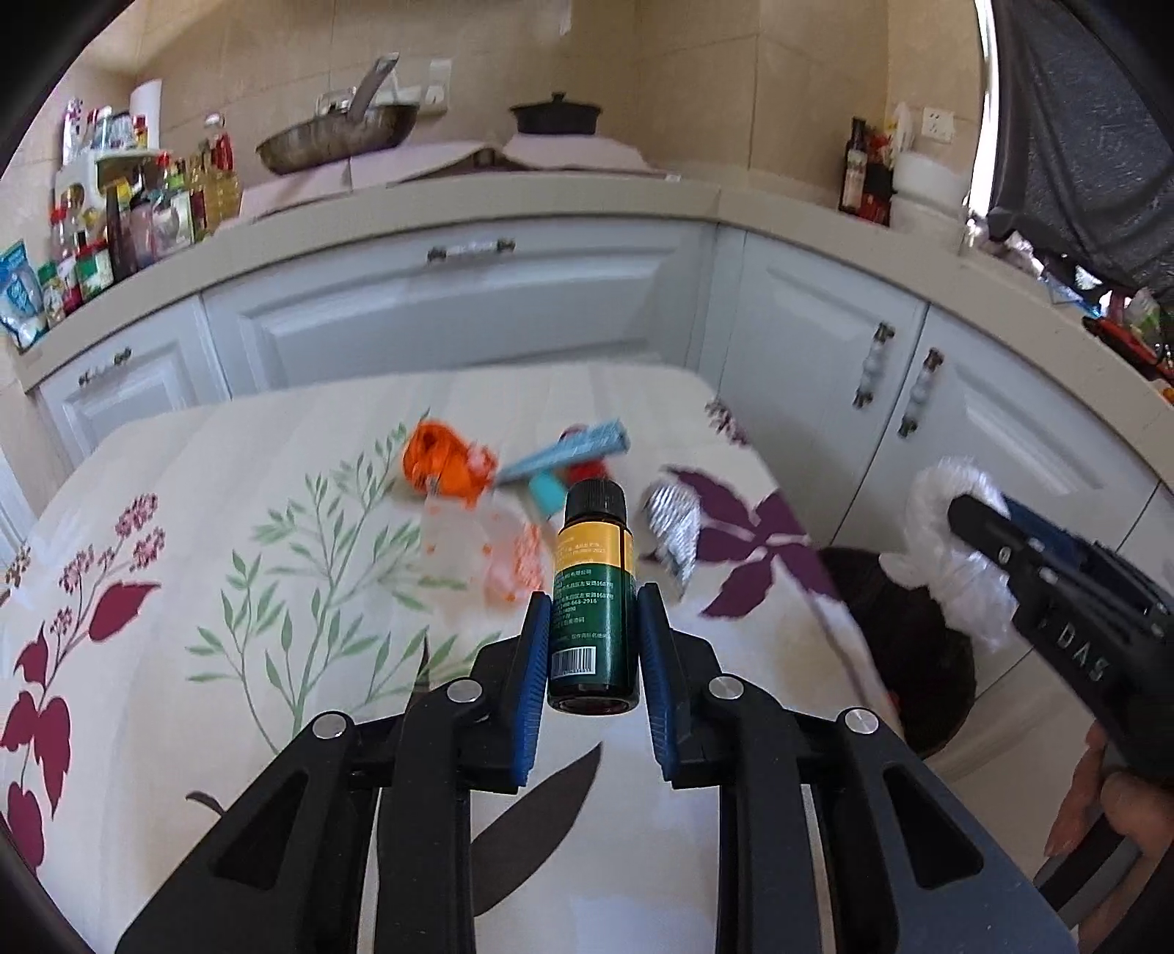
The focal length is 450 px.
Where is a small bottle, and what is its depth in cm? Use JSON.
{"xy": [593, 624], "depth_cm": 10.6}
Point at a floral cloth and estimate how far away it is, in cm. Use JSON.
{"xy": [230, 574], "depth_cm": 20.0}
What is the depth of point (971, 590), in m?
0.127
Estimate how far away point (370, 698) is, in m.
0.162
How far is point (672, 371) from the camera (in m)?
0.410
